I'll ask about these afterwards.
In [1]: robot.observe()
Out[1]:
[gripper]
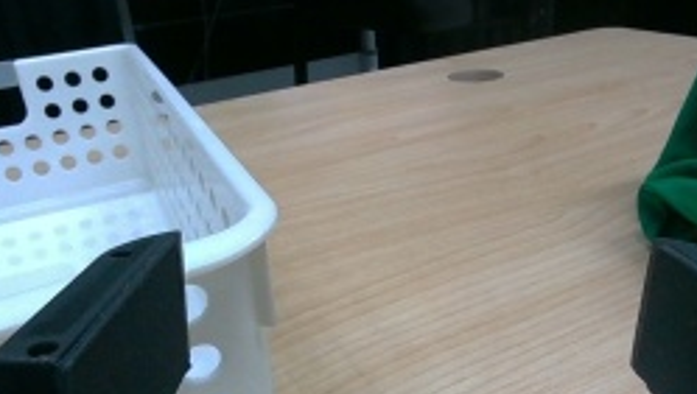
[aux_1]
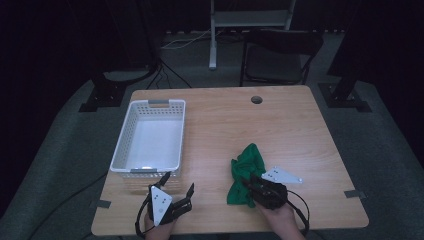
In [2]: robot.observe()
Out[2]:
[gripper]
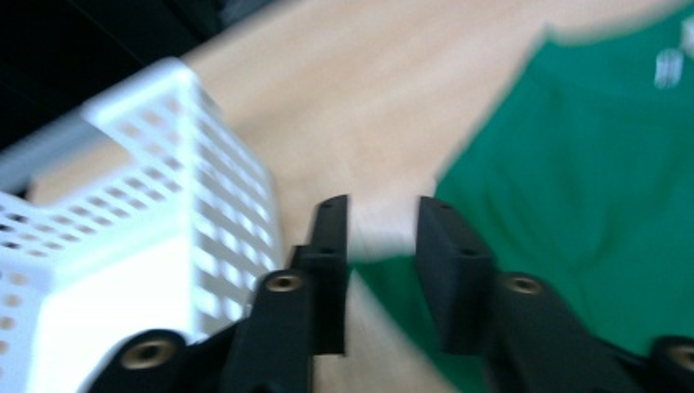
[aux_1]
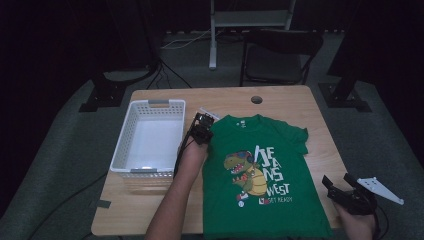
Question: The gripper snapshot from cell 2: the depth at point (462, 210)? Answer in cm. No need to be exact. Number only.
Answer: 16

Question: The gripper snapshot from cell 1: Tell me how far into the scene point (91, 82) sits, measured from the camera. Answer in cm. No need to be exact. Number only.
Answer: 35

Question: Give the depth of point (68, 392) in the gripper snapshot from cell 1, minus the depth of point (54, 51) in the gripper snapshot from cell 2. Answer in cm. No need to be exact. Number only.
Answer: -99

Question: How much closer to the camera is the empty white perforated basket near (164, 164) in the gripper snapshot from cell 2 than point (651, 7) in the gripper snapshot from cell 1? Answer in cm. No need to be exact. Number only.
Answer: 132

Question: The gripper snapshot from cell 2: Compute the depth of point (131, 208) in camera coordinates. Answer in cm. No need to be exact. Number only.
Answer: 23

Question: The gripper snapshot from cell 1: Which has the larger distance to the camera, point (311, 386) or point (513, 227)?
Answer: point (513, 227)

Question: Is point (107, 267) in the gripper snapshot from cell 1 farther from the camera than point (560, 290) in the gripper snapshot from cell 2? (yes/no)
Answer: No

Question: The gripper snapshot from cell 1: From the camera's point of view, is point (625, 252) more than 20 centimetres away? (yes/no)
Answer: Yes

